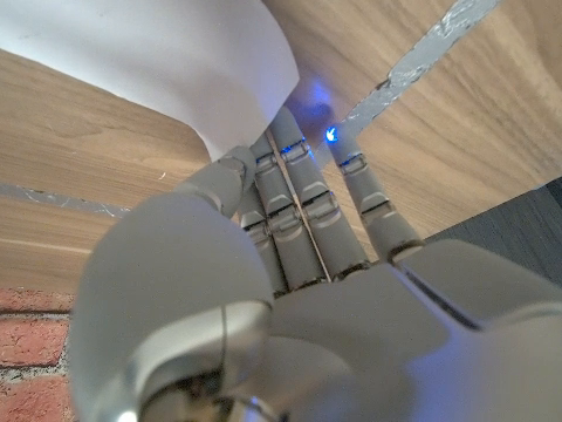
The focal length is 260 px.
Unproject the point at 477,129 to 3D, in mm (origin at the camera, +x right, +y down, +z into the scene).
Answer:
(139, -53, 200)

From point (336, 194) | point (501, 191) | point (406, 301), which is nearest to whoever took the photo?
point (406, 301)

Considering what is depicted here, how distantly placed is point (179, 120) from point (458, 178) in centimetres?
24.1

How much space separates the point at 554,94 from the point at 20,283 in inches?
22.63

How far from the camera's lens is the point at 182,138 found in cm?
17.1

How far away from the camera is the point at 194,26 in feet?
0.387

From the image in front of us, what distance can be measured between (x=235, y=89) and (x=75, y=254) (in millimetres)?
283

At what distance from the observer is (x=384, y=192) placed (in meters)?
0.125

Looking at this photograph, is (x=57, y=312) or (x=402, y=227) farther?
(x=57, y=312)

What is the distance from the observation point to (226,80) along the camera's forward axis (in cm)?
13.0

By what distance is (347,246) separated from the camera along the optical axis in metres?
0.107

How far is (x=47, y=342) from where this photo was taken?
1.124 ft

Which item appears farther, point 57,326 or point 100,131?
point 57,326

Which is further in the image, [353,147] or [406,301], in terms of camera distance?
[353,147]

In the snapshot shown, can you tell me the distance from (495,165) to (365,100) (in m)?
0.153

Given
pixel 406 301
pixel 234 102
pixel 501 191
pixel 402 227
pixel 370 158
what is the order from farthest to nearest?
pixel 501 191 > pixel 370 158 > pixel 234 102 > pixel 402 227 > pixel 406 301

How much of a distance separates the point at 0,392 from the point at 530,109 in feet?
1.965

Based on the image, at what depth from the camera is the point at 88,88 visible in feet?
0.442

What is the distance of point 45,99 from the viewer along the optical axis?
5.35 inches

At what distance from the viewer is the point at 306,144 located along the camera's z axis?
13.6 centimetres

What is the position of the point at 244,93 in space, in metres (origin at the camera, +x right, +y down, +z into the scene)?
(-0.019, -0.055, 0.133)

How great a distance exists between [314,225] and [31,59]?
0.155 metres

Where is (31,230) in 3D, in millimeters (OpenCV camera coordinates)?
(-243, 17, 234)
